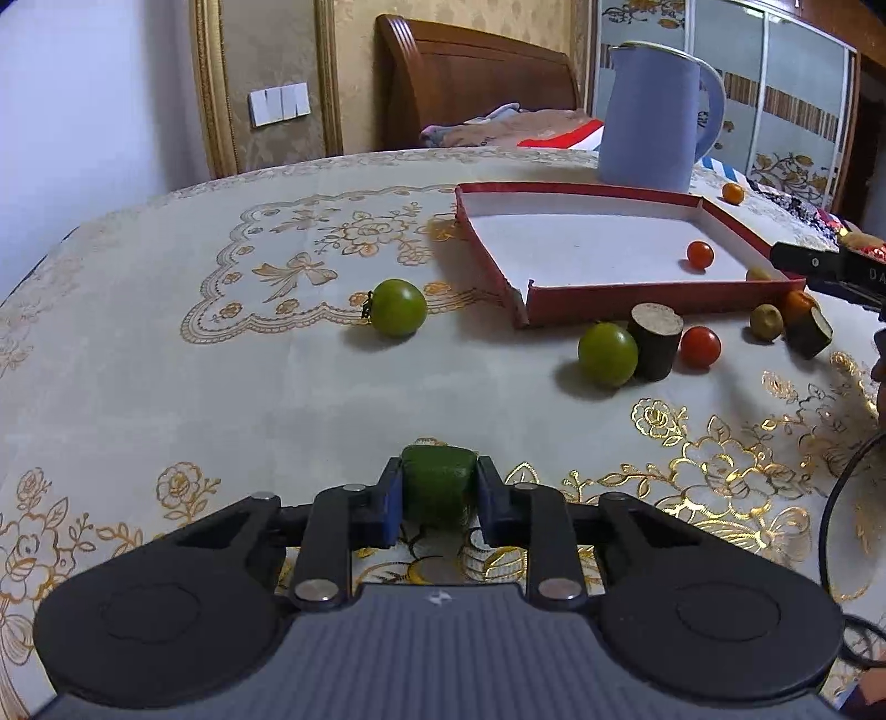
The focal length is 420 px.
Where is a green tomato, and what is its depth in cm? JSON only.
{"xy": [398, 310], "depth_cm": 23.5}
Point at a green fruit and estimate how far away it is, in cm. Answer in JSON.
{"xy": [607, 348], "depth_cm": 20.4}
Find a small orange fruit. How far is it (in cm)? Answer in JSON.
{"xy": [733, 193], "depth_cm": 53.5}
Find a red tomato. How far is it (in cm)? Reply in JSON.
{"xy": [699, 346], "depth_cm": 22.0}
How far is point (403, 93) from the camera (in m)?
1.078
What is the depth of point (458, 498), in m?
0.132
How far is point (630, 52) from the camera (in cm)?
39.3
